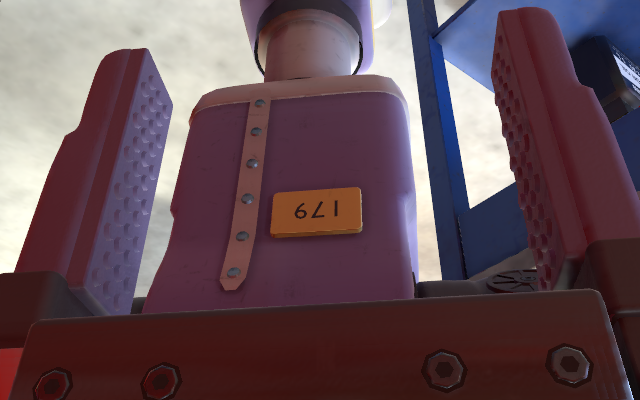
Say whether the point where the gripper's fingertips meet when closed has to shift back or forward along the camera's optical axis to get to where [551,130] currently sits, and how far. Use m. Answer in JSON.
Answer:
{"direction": "back", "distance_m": 0.030}

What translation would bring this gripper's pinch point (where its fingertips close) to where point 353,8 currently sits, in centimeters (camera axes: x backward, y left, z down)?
(-53.6, -3.6, -17.8)

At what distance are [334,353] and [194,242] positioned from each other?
0.376 metres

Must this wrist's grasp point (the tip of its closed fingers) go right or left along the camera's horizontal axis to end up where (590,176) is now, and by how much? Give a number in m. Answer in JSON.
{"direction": "right", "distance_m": 0.039}

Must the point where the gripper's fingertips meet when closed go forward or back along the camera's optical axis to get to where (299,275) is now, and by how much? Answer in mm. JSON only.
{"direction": "forward", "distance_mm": 263}

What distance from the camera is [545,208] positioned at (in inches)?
3.65

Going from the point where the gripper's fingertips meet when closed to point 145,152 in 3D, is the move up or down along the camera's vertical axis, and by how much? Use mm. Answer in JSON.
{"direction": "down", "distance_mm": 20}

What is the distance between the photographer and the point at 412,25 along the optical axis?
4.789ft

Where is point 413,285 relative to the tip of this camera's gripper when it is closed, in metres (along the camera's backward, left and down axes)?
(-0.261, -0.059, 0.083)

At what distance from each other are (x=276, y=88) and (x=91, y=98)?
42.7cm

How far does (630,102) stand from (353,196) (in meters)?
1.062

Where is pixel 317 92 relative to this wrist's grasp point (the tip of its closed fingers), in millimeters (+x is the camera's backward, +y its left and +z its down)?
(-397, 3, -63)

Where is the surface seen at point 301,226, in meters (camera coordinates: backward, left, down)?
(-0.424, 0.013, 0.018)

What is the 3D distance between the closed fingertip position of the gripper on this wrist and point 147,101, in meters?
0.037

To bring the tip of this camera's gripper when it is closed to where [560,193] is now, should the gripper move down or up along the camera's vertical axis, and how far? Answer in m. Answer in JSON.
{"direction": "down", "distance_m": 0.028}

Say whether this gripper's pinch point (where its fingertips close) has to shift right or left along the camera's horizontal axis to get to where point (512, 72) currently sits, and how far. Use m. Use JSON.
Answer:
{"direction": "right", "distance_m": 0.033}

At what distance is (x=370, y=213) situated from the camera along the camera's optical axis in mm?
431

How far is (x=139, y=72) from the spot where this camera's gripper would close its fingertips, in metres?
0.037

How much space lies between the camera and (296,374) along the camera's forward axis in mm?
68

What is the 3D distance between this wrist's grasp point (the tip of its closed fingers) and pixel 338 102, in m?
0.392
